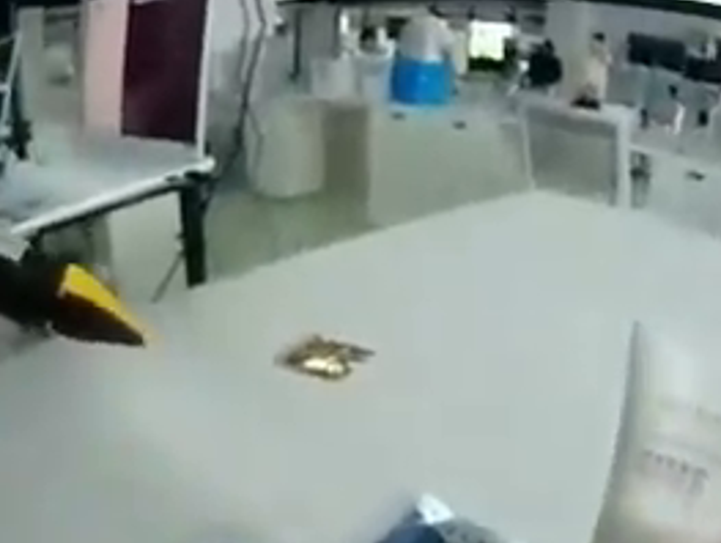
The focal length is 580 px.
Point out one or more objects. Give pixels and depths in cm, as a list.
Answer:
- round white table [437, 415]: 42.5 cm
- tall white tube [678, 497]: 15.2 cm

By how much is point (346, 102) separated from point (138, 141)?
269.6 cm

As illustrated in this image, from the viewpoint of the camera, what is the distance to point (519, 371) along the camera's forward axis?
48.4cm

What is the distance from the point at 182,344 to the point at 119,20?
48.8 cm

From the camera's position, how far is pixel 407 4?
4.87 metres

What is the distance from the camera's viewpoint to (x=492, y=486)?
34.9 centimetres

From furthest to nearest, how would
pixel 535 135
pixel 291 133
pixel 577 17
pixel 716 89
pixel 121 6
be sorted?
pixel 577 17 → pixel 716 89 → pixel 291 133 → pixel 535 135 → pixel 121 6

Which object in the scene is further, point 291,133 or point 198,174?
point 291,133

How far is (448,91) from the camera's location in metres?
3.13

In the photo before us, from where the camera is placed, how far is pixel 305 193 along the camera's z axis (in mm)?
3766

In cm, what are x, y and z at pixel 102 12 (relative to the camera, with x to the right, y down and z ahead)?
(-37.5, -38.9, 73.5)

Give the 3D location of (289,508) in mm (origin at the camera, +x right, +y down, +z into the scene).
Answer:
(-45, 142, 331)

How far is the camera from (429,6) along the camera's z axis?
4.86 metres

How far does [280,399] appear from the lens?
1.460 feet

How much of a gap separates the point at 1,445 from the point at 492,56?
16.428ft

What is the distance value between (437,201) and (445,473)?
101.59 inches

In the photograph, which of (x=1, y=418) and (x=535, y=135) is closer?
(x=1, y=418)

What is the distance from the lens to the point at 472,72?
4.78 m
